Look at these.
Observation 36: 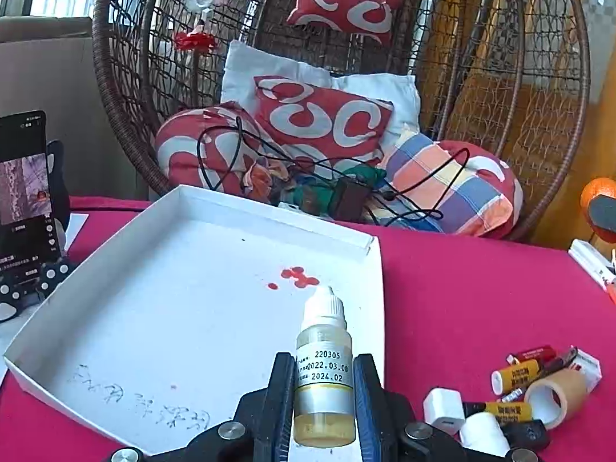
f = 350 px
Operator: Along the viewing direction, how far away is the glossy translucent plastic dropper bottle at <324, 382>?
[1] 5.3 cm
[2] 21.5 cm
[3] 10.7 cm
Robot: 3
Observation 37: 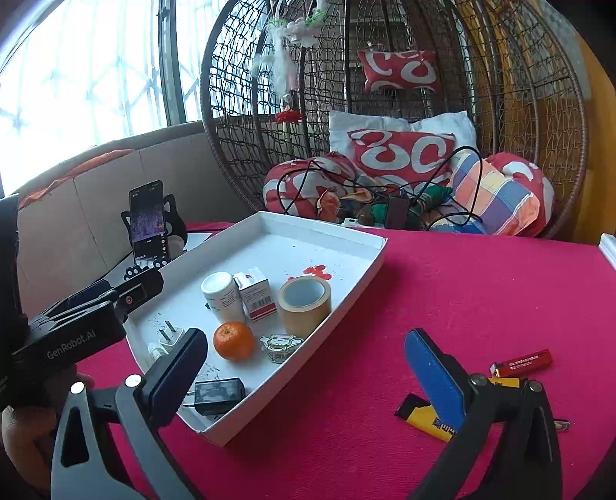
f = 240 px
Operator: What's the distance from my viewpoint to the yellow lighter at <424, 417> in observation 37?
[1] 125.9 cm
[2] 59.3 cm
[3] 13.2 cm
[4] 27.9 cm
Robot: 3
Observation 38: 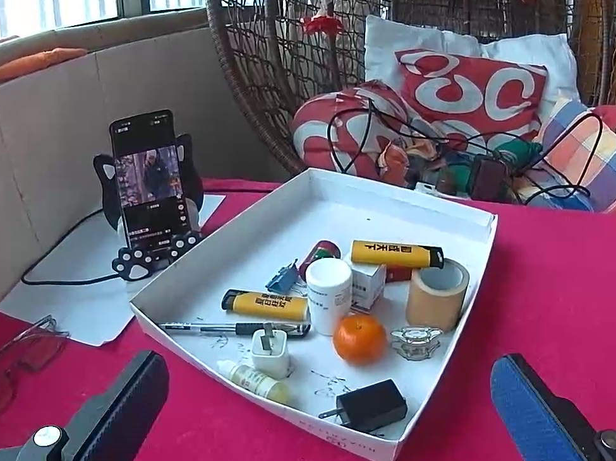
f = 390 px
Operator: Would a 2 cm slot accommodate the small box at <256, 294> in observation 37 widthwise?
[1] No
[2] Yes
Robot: 1
